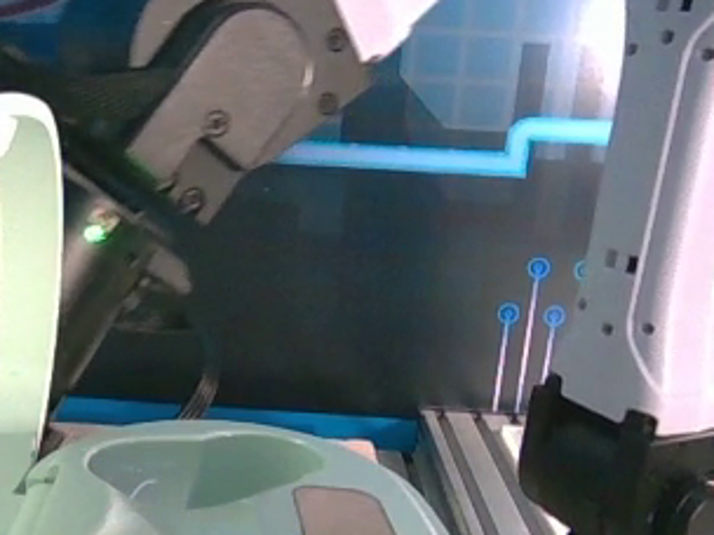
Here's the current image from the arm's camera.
Question: Say which is nearer to the lens: point (344, 73) or point (651, 360). Tell me briefly.
Answer: It looks like point (344, 73) is nearer.

Question: What depth does the camera see point (369, 296) at? Tell me briefly.
Answer: About 741 mm from the camera.

Question: What's the z-distance of point (564, 233) from the camera? Tell me briefly.
Answer: It's about 742 mm away.

Question: ok so point (327, 106) and point (531, 249), which one is further away from the camera in this shot
Tell me briefly.
Answer: Point (531, 249) sits farther back.

